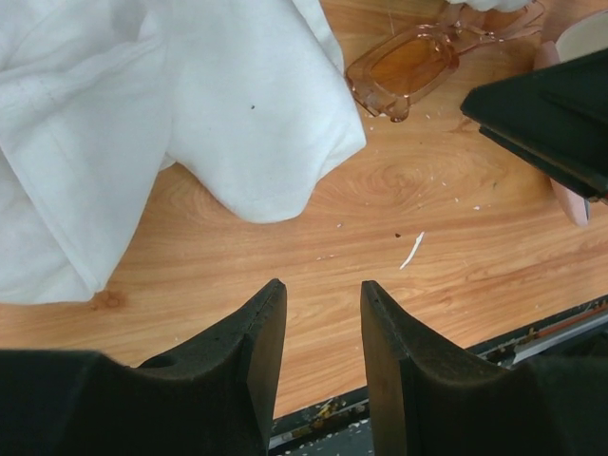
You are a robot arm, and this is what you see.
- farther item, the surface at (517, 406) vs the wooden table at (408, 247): wooden table at (408, 247)
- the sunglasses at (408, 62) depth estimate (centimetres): 26.6
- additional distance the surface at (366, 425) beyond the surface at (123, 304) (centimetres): 11.6
